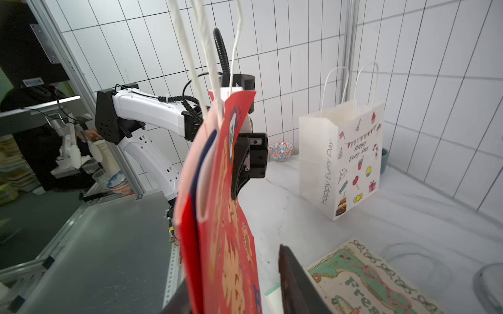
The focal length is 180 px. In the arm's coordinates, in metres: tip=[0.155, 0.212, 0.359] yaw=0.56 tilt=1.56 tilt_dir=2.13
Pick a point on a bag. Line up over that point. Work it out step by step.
Bag: pixel (339, 132)
Going straight down, the gripper lands: below the picture
Offset right in the picture ≈ 0.207 m
Offset up in the picture ≈ 0.317 m
Picture right, in the arm's axes = (cos(yaw), sin(yaw)) = (cos(0.56), sin(0.56)) = (0.847, 0.531)
Picture up, in the arm's axes = (-sin(yaw), cos(yaw)) = (-0.531, 0.847)
Move = offset right * picture right + offset up * picture up = 0.207 * (0.847, 0.531) + 0.317 * (-0.531, 0.847) = (0.007, 0.378) m
Target = tip + move = (0.155, 0.212) + (0.007, 0.378) = (0.162, 0.590) m
Distance to move = sqrt(0.007^2 + 0.378^2) = 0.378 m
Lined up before the move (within 0.02 m)? 0.378 >= 0.02, so no
